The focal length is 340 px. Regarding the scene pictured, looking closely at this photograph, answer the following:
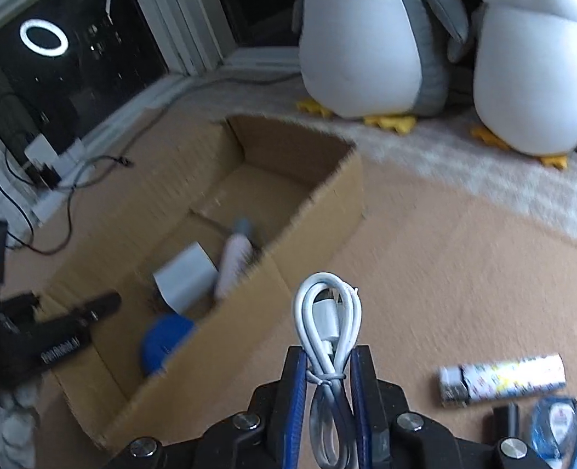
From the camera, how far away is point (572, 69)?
0.577ft

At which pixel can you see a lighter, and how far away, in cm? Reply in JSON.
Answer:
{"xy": [502, 376], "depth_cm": 15.1}

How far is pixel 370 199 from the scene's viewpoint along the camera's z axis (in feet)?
0.909

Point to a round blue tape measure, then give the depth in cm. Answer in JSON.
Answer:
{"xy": [165, 341], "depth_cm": 22.0}

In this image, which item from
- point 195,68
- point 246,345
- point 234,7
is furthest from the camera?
point 195,68

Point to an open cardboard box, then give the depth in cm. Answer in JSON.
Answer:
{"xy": [272, 272], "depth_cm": 19.6}

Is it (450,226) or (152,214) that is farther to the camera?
(152,214)

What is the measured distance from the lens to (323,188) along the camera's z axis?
0.668ft

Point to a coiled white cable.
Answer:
(326, 321)

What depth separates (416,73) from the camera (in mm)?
286

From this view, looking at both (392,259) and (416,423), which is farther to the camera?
(392,259)

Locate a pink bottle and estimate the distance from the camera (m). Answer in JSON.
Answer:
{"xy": [236, 261], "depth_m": 0.245}

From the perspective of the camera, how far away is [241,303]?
185 mm

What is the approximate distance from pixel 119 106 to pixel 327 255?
1.914ft

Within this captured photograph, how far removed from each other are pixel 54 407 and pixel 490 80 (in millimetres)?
501

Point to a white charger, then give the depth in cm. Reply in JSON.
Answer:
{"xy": [184, 280], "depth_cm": 24.4}

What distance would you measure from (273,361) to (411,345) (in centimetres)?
9.0

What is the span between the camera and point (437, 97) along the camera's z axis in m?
0.303

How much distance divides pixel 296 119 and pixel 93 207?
299 mm

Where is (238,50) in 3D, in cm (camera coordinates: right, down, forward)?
(-11.0, -37.5, 61.0)

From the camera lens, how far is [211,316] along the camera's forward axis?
0.170 meters

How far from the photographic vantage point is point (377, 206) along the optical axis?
0.270 m

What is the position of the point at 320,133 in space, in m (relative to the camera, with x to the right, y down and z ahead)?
(0.023, -0.077, 0.249)
